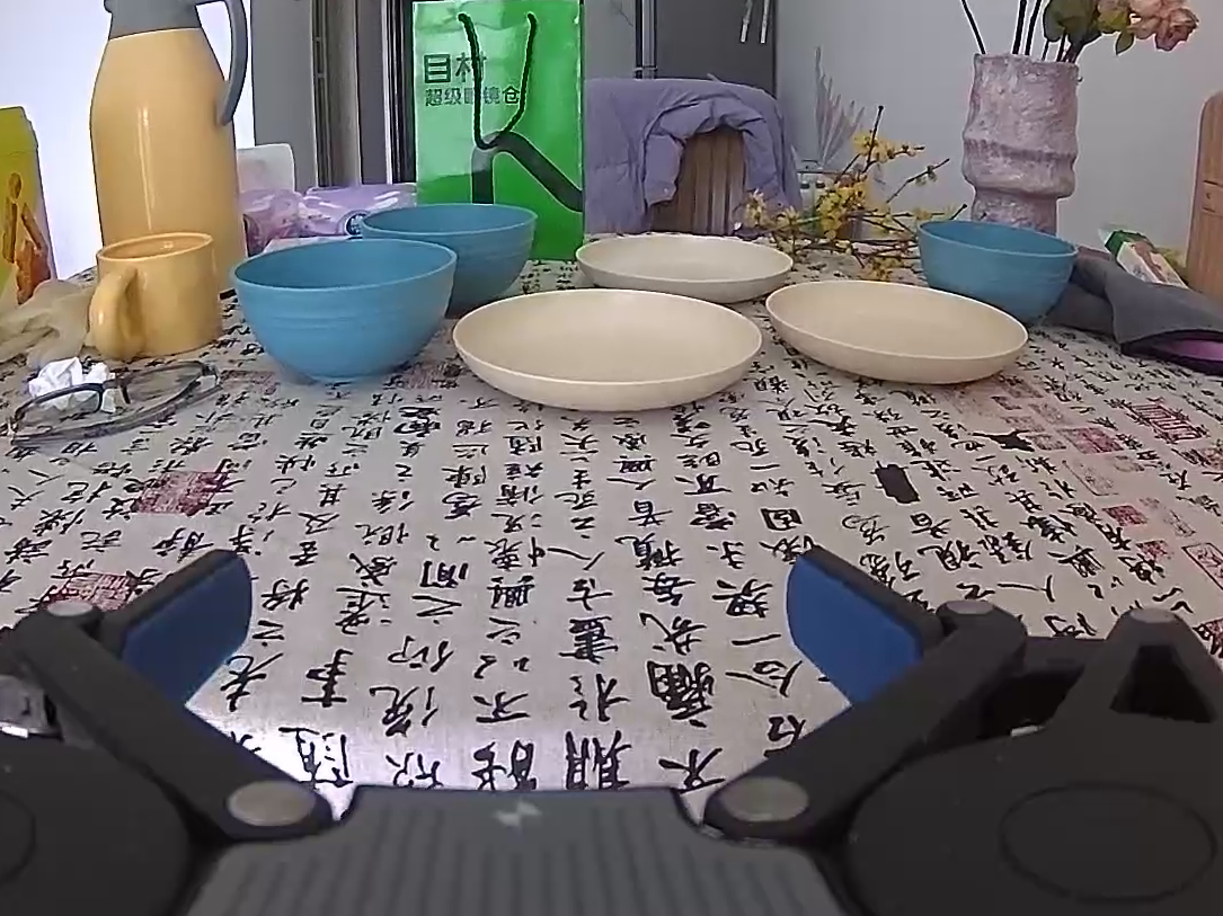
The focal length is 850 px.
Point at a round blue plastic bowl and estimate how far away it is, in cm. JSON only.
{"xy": [334, 309], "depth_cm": 48.1}
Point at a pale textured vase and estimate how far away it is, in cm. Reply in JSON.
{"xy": [1022, 100], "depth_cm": 74.7}
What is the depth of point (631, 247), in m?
0.823
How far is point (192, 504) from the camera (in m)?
0.380
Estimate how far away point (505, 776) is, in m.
0.227
